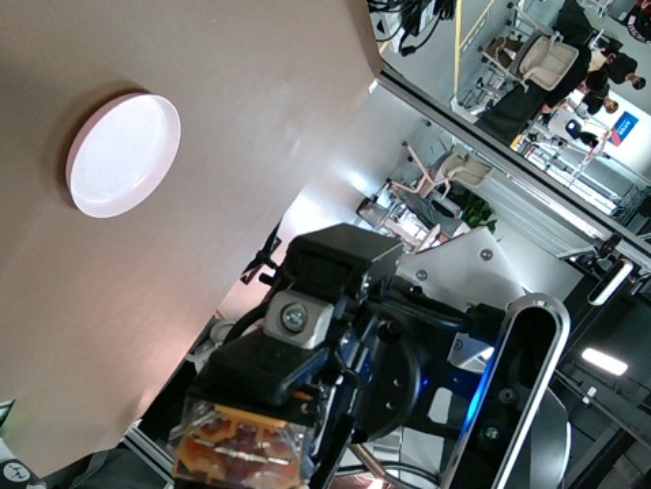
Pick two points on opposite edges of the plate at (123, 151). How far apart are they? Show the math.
Real span ≈ 18.2 cm
Edges: (83, 212), (159, 97)
Apparent span = √((159 - 83)² + (212 - 97)²) = 138 px
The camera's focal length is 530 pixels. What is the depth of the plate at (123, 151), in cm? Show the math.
Depth = focal length · real span / apparent span = 530 · 18.2 / 138 = 69.9 cm
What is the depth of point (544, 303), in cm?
22.0
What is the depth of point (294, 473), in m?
0.17
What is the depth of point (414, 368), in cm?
23.6
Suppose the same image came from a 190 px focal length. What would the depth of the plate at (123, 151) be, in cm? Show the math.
Depth = focal length · real span / apparent span = 190 · 18.2 / 138 = 25.1 cm
